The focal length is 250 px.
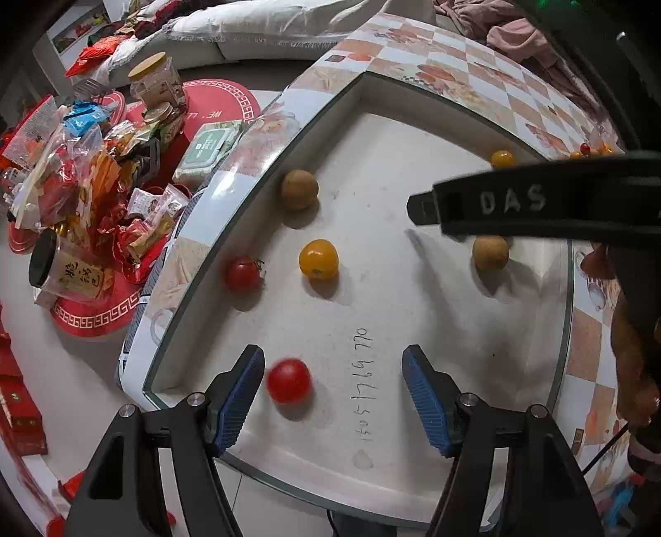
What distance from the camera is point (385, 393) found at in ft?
0.42

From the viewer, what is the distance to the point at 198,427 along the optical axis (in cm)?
6.1

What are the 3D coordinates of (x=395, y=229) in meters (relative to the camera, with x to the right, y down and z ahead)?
(0.040, -0.034, 0.157)

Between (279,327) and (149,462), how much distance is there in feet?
0.32

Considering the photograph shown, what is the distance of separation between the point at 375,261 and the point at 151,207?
38.4 cm

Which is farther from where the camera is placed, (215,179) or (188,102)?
(188,102)

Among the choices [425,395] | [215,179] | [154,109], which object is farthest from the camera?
[154,109]

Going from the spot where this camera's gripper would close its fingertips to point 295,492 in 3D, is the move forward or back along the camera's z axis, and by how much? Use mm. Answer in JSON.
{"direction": "back", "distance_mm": 45}

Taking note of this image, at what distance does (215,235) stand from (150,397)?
0.11 meters

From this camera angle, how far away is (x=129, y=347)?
13.6 cm

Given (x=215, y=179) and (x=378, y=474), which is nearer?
(x=378, y=474)

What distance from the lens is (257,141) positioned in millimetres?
184

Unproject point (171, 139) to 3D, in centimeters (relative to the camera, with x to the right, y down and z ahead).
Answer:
(-30.0, -26.4, 34.9)

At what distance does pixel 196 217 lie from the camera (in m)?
0.17

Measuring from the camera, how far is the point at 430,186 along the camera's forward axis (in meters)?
0.17

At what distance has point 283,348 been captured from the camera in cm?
13.4

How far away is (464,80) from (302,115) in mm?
246

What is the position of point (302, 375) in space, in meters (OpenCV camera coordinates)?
(-0.015, 0.045, 0.118)

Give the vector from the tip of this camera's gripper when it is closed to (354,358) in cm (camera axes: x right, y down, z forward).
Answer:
(1.2, 0.6, 0.2)

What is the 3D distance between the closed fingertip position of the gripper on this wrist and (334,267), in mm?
43

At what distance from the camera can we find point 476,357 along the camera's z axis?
0.438 ft

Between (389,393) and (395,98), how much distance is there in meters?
0.24

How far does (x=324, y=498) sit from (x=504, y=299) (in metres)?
0.16

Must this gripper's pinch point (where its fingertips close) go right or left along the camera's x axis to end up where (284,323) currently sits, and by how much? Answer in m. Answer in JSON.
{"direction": "left", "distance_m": 0.026}

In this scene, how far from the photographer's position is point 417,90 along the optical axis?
0.17 meters

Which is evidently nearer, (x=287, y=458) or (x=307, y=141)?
(x=287, y=458)

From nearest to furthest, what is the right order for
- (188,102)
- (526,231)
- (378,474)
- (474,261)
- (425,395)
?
(526,231), (425,395), (378,474), (474,261), (188,102)
